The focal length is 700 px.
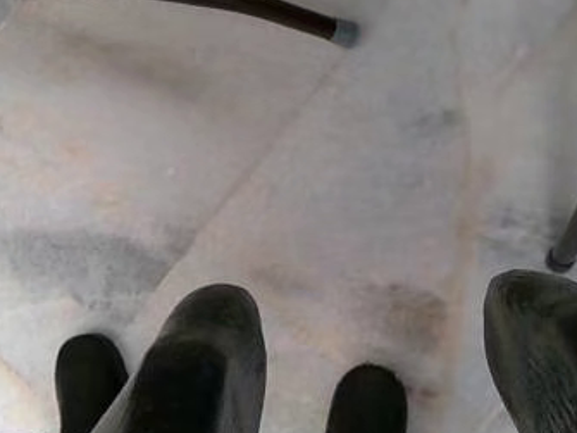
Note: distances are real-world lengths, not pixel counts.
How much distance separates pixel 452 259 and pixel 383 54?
0.689 feet

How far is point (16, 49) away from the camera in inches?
29.01

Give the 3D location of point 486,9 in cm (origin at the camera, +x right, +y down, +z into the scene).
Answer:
(19.3, -20.0, 67.1)

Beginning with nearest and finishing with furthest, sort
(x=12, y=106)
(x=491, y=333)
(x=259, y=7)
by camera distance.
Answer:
(x=491, y=333) → (x=259, y=7) → (x=12, y=106)

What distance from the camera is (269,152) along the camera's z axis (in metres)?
0.68

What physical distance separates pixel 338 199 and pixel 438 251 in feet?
0.35

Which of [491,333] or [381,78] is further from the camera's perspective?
[381,78]

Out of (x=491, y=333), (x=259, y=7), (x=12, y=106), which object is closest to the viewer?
(x=491, y=333)

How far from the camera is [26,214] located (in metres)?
0.71

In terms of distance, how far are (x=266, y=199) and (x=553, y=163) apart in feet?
0.90

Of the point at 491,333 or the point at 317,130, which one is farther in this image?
the point at 317,130

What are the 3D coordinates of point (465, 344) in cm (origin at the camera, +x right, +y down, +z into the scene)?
(16.5, 11.9, 63.7)

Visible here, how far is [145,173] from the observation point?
27.44 inches

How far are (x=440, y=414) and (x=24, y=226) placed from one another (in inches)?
17.62

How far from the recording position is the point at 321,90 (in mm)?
683

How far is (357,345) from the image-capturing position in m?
0.65

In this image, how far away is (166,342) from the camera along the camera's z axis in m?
0.08

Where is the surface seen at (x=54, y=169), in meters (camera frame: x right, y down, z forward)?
(-0.237, -0.046, 0.712)

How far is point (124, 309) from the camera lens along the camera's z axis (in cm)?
68.1

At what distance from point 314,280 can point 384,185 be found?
113 millimetres

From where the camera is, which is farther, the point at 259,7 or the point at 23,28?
the point at 23,28

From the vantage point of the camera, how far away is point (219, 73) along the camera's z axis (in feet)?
2.29

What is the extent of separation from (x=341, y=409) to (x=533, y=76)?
0.36 m
